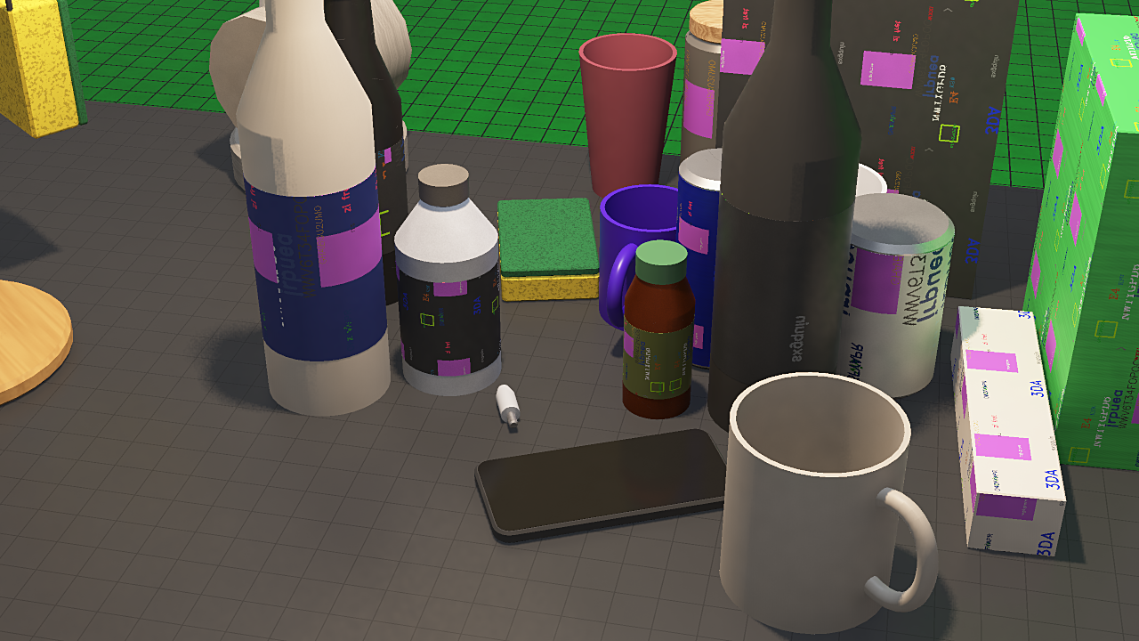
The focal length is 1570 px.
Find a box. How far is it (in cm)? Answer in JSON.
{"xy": [1005, 434], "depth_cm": 87.2}
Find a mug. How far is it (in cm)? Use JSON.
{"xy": [819, 522], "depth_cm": 75.5}
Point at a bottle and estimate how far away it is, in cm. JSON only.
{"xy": [448, 288], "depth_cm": 93.1}
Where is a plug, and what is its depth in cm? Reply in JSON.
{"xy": [507, 405], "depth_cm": 94.3}
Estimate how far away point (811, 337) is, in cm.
89.3
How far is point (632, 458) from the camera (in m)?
0.904
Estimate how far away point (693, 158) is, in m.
0.953
